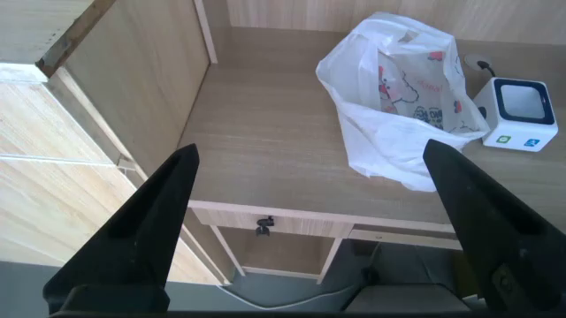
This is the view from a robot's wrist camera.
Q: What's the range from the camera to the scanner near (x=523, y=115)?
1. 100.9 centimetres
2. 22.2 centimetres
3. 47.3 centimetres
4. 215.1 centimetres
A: 3
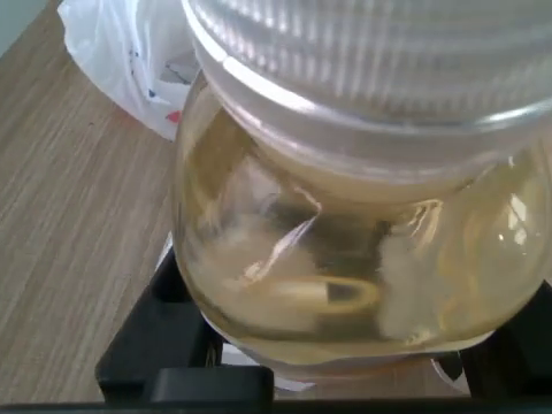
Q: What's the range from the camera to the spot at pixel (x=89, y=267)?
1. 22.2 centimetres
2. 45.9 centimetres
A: 1
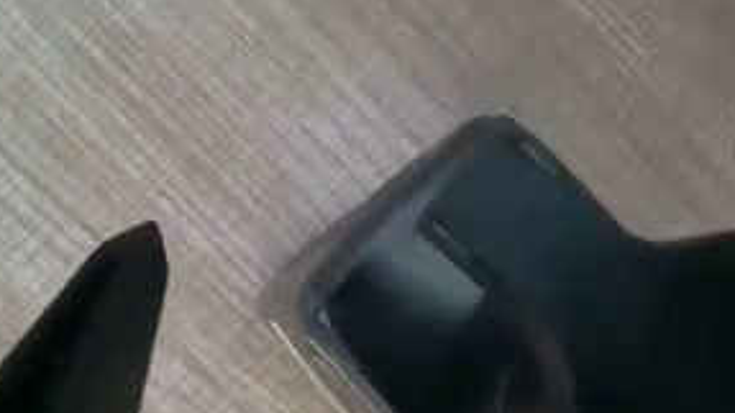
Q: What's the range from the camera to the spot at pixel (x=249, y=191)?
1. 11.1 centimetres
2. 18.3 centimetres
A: 2
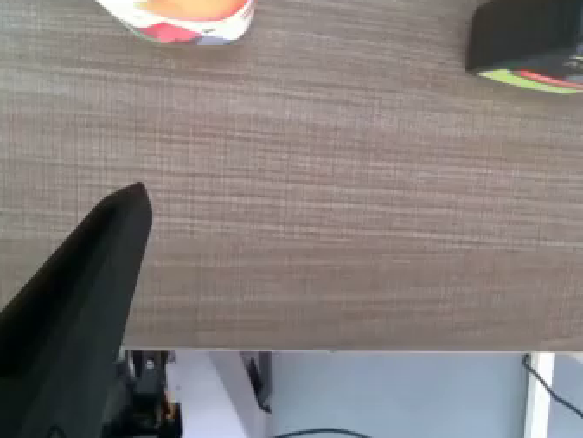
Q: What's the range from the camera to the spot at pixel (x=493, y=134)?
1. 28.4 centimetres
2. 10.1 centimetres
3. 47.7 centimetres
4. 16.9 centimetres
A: 1
